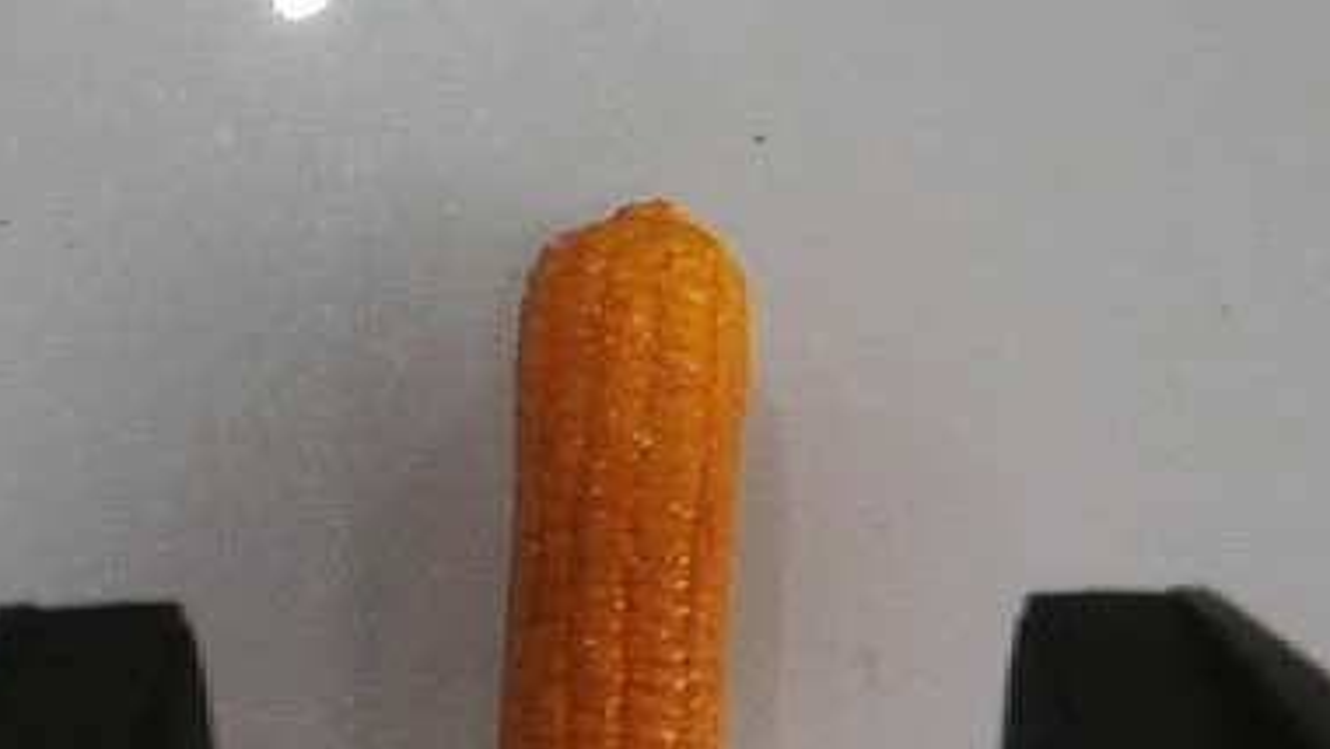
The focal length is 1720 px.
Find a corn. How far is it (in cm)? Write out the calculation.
Location: (635, 306)
Endpoints: (511, 587), (724, 598)
Span in the image = √((724 - 511)² + (598 - 587)²) = 213 px
Real span ≈ 3.8 cm
Depth = focal length × real span / span in the image = 1720 × 3.8 / 213 = 30.7 cm
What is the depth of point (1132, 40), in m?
0.378
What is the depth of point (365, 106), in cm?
37.7
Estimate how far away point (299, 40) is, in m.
0.383
